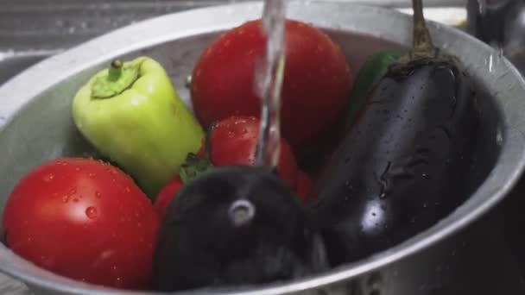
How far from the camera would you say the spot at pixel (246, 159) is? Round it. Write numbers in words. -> Fifty-eight centimetres
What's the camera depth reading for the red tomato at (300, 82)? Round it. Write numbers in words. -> Sixty-three centimetres
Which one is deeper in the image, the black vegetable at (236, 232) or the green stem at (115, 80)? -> The green stem
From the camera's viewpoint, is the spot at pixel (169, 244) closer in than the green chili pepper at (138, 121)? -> Yes
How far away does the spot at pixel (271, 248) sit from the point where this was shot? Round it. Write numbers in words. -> Forty-eight centimetres
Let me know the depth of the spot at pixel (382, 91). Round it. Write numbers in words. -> Sixty centimetres
